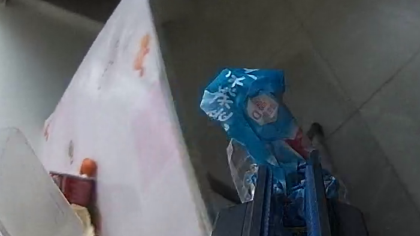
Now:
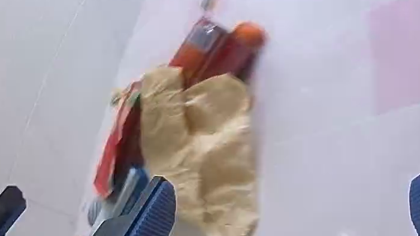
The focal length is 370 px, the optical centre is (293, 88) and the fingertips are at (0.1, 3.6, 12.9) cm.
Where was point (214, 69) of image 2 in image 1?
[68, 204]
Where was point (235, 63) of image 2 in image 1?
[80, 193]
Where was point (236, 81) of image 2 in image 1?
[81, 207]
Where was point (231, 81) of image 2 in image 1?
[77, 209]
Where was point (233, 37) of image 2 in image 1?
[73, 175]
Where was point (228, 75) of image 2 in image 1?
[74, 205]
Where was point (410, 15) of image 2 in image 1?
[147, 112]
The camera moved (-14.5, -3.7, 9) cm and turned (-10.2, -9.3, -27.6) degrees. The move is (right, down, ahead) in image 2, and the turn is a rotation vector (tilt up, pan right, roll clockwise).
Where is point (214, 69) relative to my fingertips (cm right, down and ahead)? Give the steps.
In image 1: (68, 204)
Lens distortion: too large to triangulate
Estimated depth ≈ 31.8 cm
Right of the camera = (x - centre x) * depth / focal length = (214 - 293) * 31.8 / 370 = -6.8 cm
Down from the camera = (y - centre y) * depth / focal length = (69 - 88) * 31.8 / 370 = -1.6 cm
Offset = (right, down, depth) - fingertips = (-6.8, -1.6, 31.8) - (0.1, 3.6, 12.9) = (-6.9, -5.2, 18.9) cm
Between the fingers? no
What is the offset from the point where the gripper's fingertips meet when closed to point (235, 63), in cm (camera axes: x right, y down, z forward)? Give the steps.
In image 1: (80, 193)
Lens distortion: too large to triangulate
Estimated depth ≈ 32.3 cm
Right of the camera = (x - centre x) * depth / focal length = (235 - 293) * 32.3 / 370 = -5.1 cm
Down from the camera = (y - centre y) * depth / focal length = (63 - 88) * 32.3 / 370 = -2.2 cm
Offset = (right, down, depth) - fingertips = (-5.1, -2.2, 32.3) - (0.1, 3.6, 12.9) = (-5.2, -5.8, 19.4) cm
Between the fingers? no
